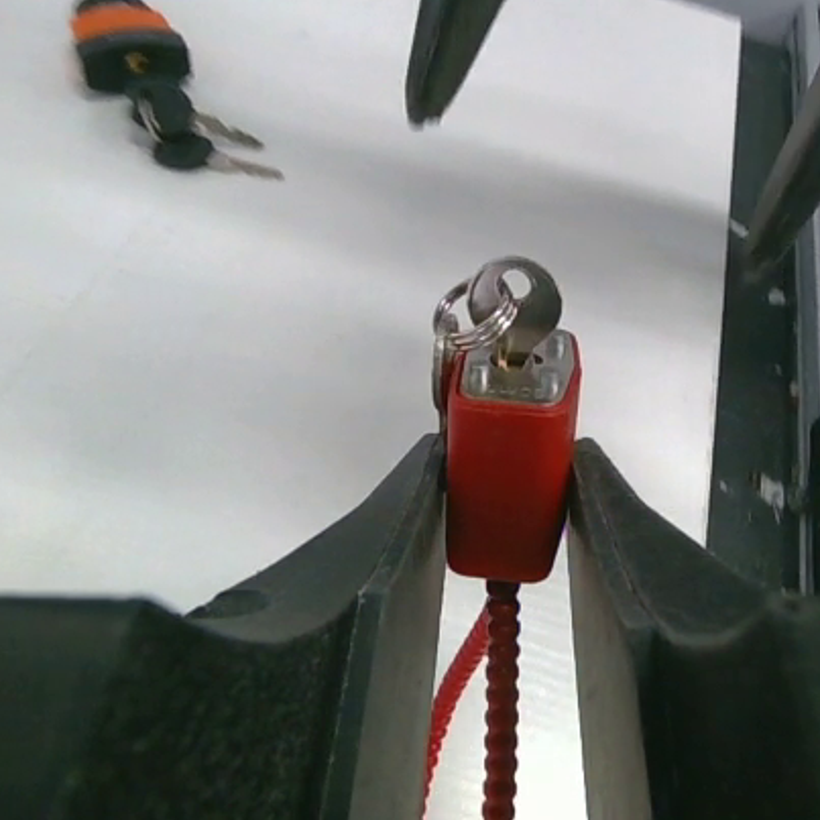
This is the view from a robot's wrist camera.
1. Can the hand, opened 1.3 inches, get around the small red lock?
1) Yes 2) No
1)
2. Along whichever side is longest, how long is the small red lock?
1) 5.7 inches 2) 2.7 inches 3) 1.3 inches
3)
3. What's the distance between the silver key located at (536, 322) and the small red lock located at (509, 414)?
0.6 inches.
